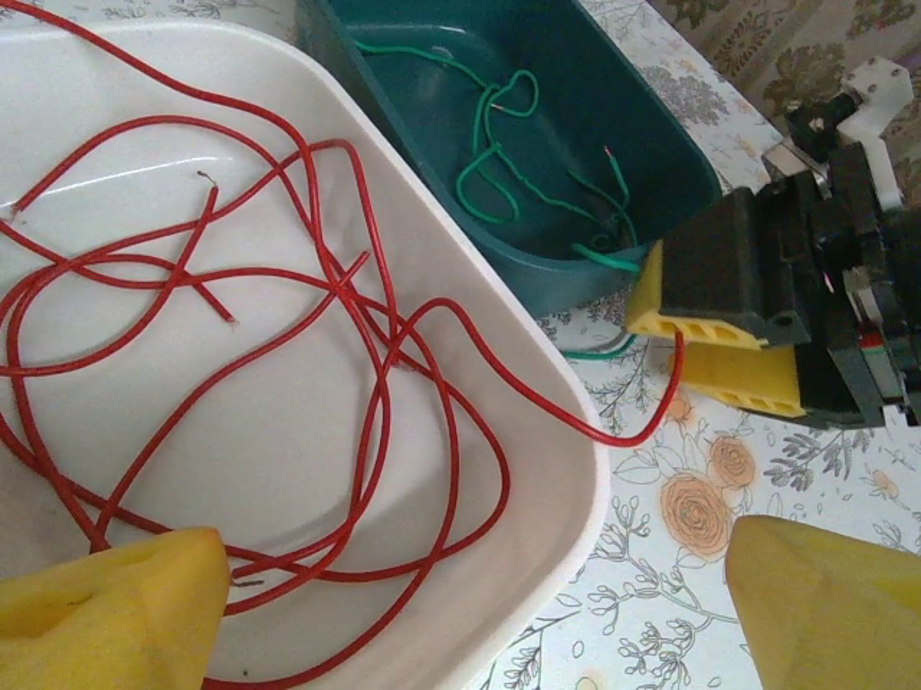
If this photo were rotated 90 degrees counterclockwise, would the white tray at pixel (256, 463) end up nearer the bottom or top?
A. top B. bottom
B. bottom

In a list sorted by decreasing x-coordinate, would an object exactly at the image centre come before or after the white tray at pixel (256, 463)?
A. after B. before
B. before

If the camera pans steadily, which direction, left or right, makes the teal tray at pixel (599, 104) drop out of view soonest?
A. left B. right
A. left

